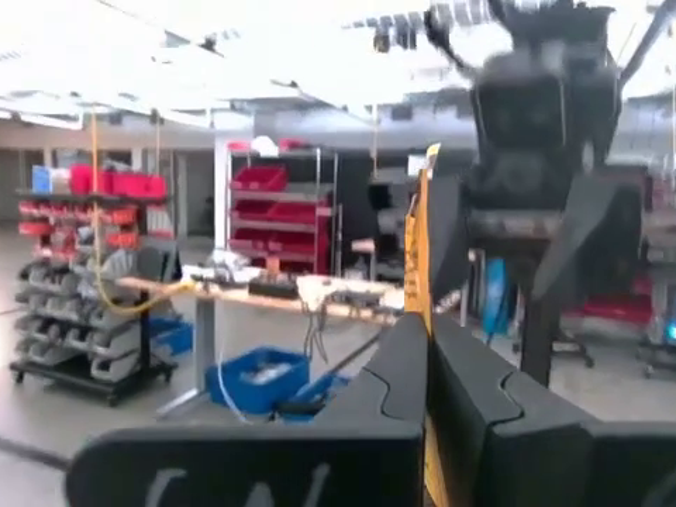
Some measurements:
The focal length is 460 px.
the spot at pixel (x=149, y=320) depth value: 312 centimetres.
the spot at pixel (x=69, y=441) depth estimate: 247 centimetres.
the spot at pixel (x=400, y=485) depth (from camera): 3 centimetres.
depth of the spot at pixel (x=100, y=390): 288 centimetres.
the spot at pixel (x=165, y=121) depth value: 563 centimetres.
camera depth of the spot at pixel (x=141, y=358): 308 centimetres.
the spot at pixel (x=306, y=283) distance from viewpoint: 256 centimetres.
